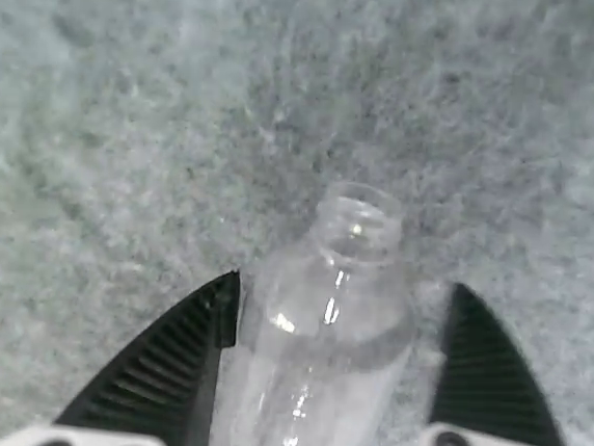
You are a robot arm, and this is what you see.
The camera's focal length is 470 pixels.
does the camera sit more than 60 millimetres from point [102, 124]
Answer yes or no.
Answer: yes
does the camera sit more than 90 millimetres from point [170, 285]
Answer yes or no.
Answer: yes
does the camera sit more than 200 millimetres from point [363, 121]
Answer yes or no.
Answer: no
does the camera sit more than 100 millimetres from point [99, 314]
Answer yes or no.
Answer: yes
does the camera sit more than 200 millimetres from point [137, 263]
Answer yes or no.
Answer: no
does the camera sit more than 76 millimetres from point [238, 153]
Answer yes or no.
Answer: yes
